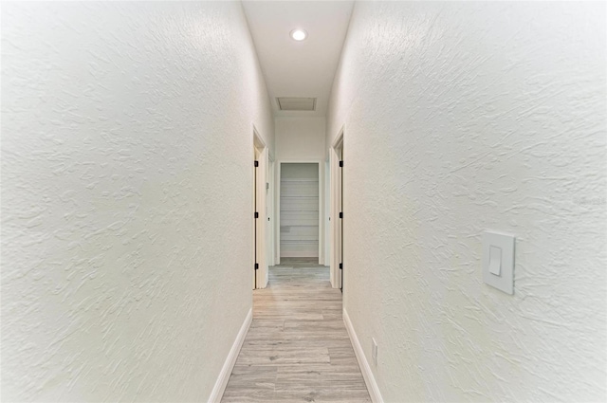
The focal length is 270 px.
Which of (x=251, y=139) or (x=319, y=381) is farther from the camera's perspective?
(x=251, y=139)

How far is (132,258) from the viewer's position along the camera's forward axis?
77 centimetres

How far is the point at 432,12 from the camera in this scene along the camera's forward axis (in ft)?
2.75

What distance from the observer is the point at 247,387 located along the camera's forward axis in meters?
1.65

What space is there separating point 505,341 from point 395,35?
1.18 meters

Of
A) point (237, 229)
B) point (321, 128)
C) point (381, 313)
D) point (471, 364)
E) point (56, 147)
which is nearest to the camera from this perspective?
point (56, 147)

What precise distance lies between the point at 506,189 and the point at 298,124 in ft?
13.8

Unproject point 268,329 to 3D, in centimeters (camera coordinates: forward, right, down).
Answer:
(236, -31, 113)

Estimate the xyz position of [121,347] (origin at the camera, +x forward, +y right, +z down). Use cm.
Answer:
(73, -50, 40)

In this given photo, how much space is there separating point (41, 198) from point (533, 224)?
928 mm

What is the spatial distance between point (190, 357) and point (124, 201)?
0.79 metres

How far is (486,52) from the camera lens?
61 cm

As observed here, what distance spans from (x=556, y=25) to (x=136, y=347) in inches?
48.3

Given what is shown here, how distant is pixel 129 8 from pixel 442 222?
1.09 meters

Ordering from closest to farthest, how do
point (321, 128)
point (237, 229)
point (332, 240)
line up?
1. point (237, 229)
2. point (332, 240)
3. point (321, 128)

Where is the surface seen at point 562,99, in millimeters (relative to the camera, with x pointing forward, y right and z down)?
(438, 427, -168)

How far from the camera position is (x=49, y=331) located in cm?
53

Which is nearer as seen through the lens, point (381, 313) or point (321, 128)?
point (381, 313)

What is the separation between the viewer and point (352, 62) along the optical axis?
6.86ft

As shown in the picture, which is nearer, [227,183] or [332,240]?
[227,183]

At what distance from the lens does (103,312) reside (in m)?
0.66

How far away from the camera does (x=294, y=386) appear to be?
1.67m

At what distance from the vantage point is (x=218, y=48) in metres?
1.53
